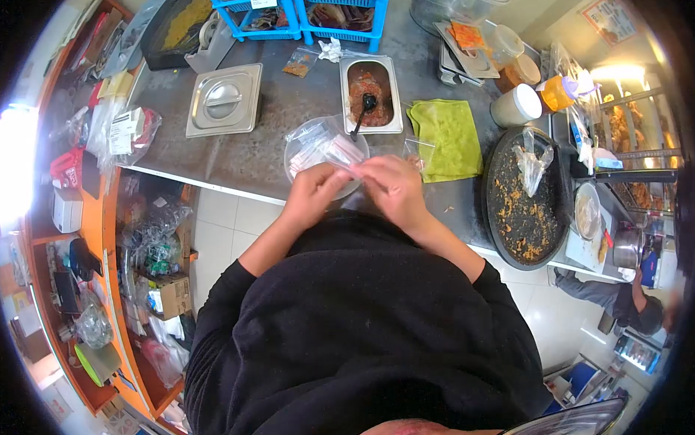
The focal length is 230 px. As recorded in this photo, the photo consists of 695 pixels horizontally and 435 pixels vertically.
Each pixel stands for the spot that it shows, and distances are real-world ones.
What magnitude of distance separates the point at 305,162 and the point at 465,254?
36.3 cm

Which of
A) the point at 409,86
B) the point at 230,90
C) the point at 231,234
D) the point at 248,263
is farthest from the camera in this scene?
the point at 231,234

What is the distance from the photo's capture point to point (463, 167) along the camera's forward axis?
1.611 ft

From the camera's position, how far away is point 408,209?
30.9 cm

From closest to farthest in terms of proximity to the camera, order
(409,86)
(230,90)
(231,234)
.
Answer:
(230,90)
(409,86)
(231,234)

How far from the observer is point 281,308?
198mm

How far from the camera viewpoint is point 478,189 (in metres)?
0.51

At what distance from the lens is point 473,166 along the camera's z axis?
19.18 inches

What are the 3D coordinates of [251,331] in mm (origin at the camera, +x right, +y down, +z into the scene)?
(-91, 109, 188)

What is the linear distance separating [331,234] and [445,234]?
0.594 feet

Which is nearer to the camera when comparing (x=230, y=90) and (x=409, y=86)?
(x=230, y=90)

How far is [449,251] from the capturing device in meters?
0.33

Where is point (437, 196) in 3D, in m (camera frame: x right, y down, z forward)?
(0.213, -0.050, 0.514)

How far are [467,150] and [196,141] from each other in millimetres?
693

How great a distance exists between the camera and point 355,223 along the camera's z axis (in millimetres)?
371

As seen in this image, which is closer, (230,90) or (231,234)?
(230,90)

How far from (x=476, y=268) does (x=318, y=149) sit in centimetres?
39.0

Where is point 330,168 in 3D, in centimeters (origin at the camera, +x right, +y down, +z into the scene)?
(-2.5, -7.3, 33.8)

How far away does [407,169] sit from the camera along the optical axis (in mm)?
315

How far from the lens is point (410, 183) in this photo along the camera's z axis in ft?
1.01

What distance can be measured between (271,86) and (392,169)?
397 mm

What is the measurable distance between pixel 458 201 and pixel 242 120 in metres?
0.52

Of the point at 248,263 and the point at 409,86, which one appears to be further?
the point at 409,86
